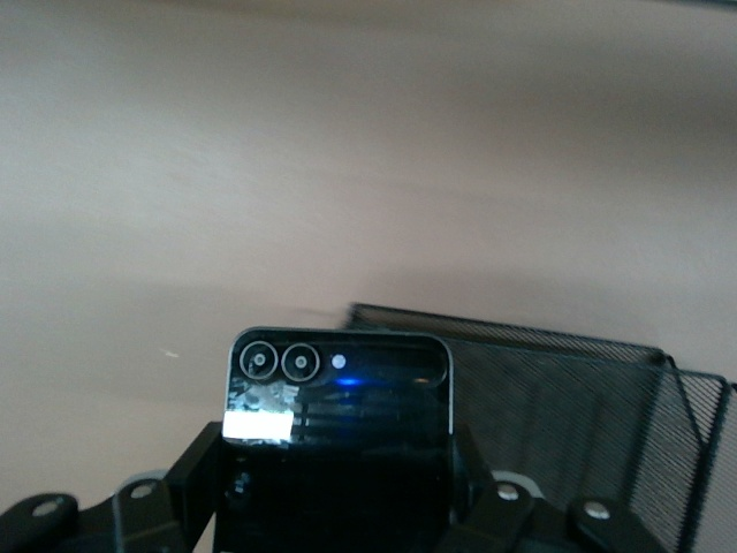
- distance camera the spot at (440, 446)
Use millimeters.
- 145 mm.
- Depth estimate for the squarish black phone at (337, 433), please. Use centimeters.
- 14.6 cm.
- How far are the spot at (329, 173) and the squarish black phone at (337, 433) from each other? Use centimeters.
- 21.8 cm.
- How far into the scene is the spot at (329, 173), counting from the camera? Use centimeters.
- 32.2 cm.
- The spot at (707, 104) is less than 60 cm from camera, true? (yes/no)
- Yes.
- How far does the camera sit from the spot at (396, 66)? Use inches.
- 12.4 in.
